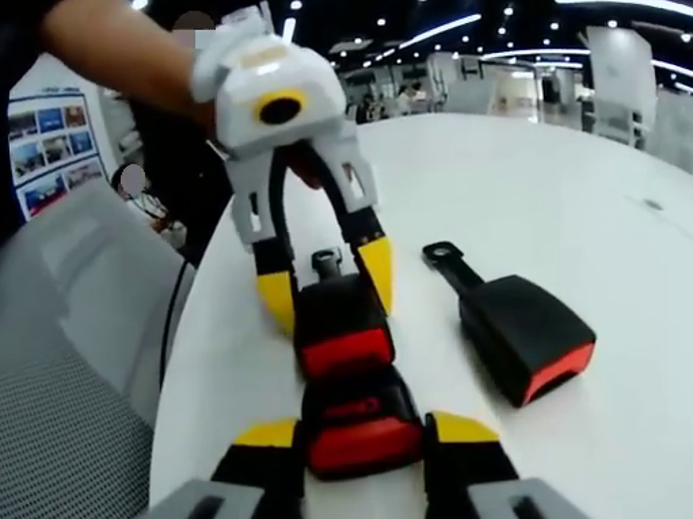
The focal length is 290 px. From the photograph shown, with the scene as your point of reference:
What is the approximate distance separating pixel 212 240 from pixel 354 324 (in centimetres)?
35.7

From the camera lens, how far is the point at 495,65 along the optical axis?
14.398 feet

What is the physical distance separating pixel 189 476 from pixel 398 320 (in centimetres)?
16.3

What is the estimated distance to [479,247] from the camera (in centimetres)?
22.9

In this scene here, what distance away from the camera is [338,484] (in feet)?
0.317

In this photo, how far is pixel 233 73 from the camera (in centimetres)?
11.9

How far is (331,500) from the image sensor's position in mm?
90

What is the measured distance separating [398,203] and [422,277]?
0.161 m

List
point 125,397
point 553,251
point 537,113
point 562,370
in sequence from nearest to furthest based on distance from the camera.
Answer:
point 562,370 < point 125,397 < point 553,251 < point 537,113

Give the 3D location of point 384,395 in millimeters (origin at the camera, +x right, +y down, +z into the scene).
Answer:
(16, 56, 107)

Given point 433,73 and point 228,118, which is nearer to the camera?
point 228,118

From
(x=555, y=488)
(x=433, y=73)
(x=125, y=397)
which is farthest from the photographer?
(x=433, y=73)

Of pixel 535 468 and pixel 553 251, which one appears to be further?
pixel 553 251

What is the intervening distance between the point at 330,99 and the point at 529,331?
15.5 centimetres

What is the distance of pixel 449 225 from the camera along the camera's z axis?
0.898ft

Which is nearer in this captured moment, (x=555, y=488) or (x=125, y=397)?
(x=555, y=488)

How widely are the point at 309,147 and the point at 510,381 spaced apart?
0.179 m

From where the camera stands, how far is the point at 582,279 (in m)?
0.161

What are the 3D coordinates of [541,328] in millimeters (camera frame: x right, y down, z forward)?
(91, 30, 108)

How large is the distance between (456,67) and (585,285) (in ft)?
22.041

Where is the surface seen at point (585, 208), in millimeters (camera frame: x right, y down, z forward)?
(284, -73, 251)

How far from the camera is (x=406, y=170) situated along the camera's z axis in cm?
48.2

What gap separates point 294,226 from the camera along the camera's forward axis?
0.363m
